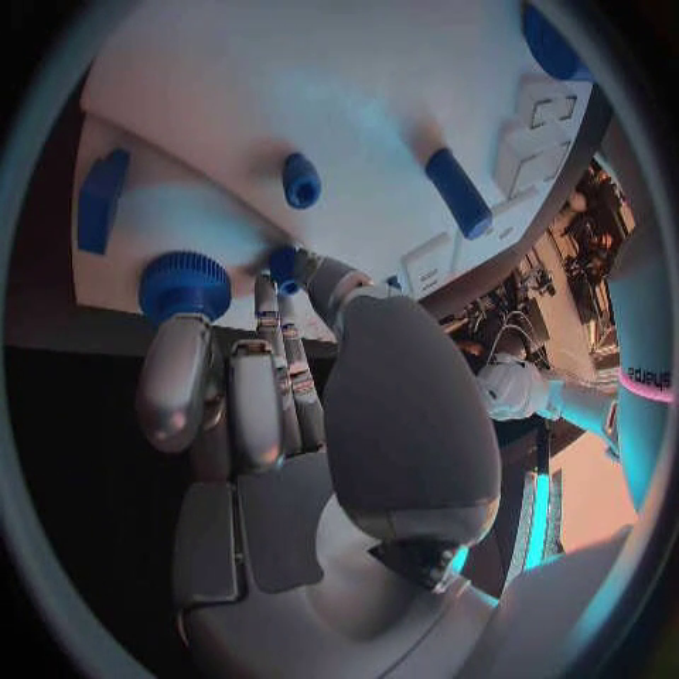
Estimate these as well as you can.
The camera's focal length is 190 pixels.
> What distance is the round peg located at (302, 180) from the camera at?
~2.2 in.
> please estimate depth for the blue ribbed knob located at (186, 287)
~3.4 in.
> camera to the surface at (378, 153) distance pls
~2.7 in.
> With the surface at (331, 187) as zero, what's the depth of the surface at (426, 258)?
~3.6 in.
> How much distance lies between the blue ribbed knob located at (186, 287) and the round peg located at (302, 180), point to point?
~3.2 in.
